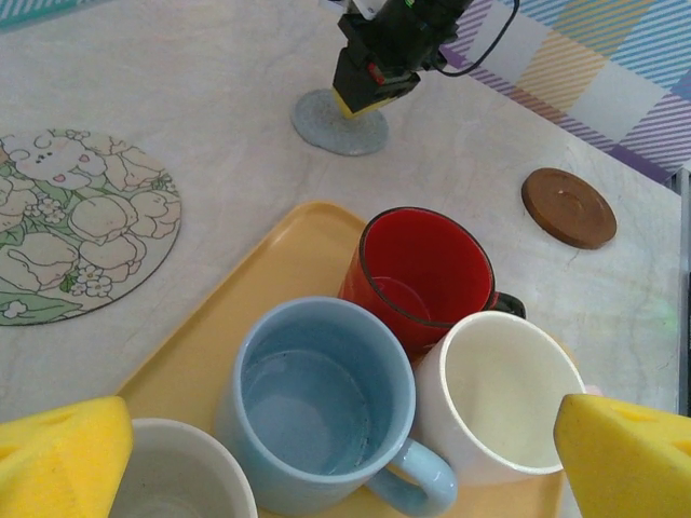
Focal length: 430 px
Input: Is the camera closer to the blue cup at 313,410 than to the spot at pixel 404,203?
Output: Yes.
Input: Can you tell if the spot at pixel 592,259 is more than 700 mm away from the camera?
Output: No.
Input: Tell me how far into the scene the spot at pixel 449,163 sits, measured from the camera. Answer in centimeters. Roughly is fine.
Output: 47 cm.
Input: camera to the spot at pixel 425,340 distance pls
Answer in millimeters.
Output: 251 mm.
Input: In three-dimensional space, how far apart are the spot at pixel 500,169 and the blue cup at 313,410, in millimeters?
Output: 357 mm.
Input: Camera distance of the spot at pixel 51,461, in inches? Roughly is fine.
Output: 3 in.
